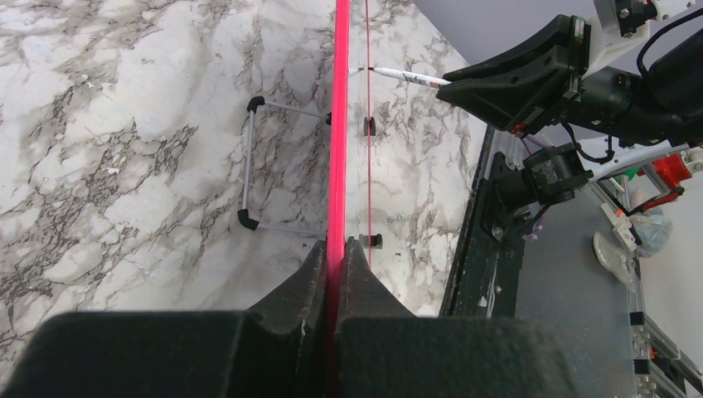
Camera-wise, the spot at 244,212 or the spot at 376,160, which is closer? spot at 244,212
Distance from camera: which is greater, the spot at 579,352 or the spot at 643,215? spot at 643,215
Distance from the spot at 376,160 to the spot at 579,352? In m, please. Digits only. 0.517
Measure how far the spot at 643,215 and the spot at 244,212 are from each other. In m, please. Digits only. 1.116
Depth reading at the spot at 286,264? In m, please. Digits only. 0.379
